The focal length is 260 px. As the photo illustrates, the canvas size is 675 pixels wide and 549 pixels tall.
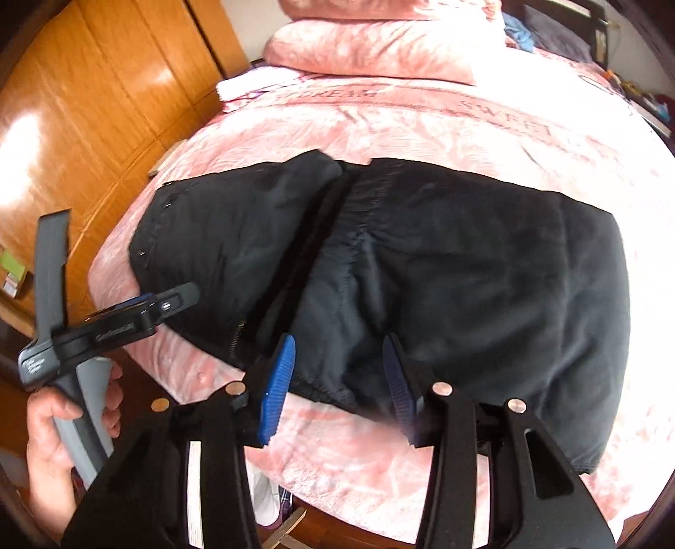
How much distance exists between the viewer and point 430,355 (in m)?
0.15

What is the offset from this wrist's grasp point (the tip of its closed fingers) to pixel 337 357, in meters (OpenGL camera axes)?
(-0.002, -0.016, -0.036)

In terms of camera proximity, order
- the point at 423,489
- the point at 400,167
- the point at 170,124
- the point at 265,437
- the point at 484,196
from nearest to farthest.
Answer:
the point at 265,437 → the point at 423,489 → the point at 484,196 → the point at 400,167 → the point at 170,124

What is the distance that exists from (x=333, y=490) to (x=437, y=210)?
0.23 meters

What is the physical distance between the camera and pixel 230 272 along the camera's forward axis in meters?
0.23

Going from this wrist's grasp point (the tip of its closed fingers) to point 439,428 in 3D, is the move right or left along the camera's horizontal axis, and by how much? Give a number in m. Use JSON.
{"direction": "right", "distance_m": 0.028}

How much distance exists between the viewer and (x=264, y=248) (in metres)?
0.24

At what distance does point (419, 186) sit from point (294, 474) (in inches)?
9.86

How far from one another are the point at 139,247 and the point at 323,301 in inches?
13.27

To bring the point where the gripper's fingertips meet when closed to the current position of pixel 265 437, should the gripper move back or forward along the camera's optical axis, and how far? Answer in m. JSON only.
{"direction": "back", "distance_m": 0.065}

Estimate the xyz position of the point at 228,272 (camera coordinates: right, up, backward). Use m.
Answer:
(-0.106, 0.005, -0.233)

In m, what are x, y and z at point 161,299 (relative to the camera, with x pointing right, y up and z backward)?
(-0.125, -0.015, -0.151)

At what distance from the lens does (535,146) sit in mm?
274

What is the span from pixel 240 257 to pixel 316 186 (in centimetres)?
10.7

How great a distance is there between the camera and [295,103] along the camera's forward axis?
498 millimetres

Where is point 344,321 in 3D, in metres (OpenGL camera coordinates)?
(0.003, -0.029, -0.170)

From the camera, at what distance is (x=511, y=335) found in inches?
5.27

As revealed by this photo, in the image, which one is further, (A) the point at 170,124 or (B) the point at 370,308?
(A) the point at 170,124

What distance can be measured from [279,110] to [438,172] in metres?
0.48

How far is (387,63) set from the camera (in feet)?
1.46

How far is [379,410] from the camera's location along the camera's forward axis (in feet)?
0.51

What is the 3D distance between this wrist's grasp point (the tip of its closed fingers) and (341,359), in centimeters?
4.1

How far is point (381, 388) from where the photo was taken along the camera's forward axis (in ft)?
0.51

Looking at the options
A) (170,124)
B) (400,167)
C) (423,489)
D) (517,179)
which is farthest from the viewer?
(170,124)

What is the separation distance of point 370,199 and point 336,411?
0.17 meters

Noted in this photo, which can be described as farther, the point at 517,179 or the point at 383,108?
the point at 383,108
